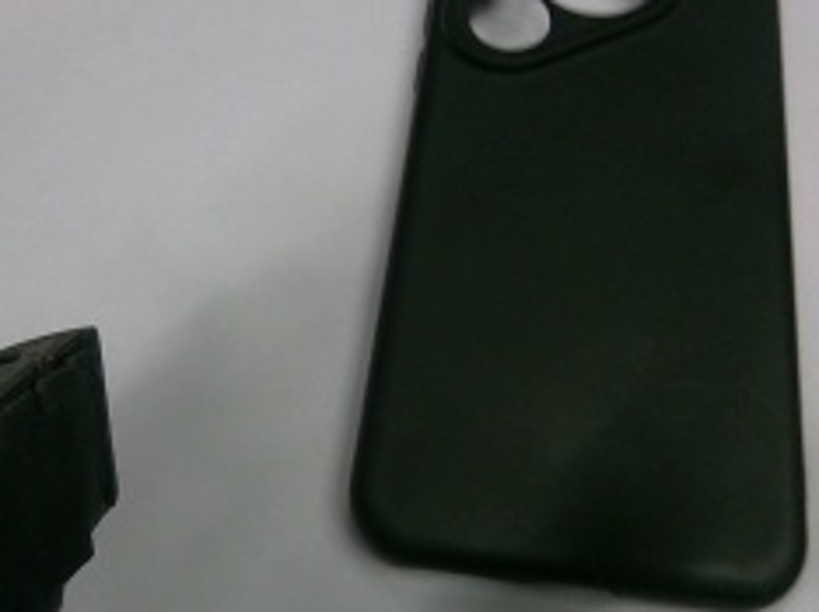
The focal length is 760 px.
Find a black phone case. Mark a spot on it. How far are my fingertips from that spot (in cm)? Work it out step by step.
Where the fingertips would meet: pixel (474, 383), depth ≈ 11.4 cm
Black phone case: pixel (582, 428), depth ≈ 13.2 cm
Forward = object depth - fingertip depth = 13.2 - 11.4 = 1.8 cm
Right of the fingertips ≈ 2.1 cm
Down from the fingertips ≈ 0.9 cm
Total distance = √(forward² + right² + down²) = √(1.8² + 2.1² + 0.9²) = 2.9 cm
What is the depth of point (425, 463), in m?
0.13
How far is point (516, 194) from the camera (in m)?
0.15
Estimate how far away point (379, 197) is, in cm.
16.0
